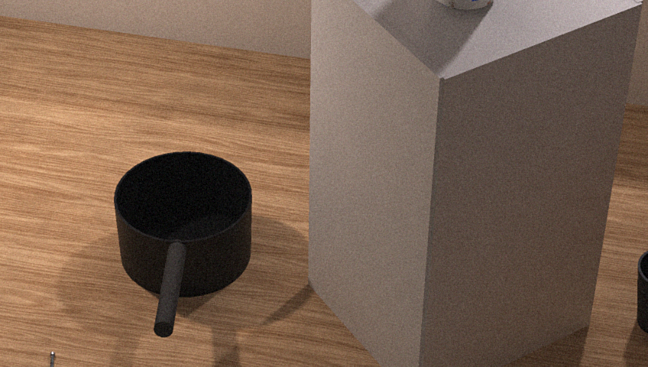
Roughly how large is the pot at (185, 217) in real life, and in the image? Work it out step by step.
Actual size ≈ 19.3 cm
Edge pixels: (177, 151), (195, 296)
Size in the image = √((195 - 177)² + (296 - 151)²) = 146 px
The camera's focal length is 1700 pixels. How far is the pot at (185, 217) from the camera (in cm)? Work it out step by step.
Distance from the camera = focal length · actual size / size in the image = 1700 · 19.3 / 146 = 224.7 cm
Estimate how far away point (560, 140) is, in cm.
182.4
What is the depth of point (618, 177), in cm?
228.4
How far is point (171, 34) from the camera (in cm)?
250.2
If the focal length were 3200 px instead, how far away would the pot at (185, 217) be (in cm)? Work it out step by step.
Distance from the camera = focal length · actual size / size in the image = 3200 · 19.3 / 146 = 423.0 cm
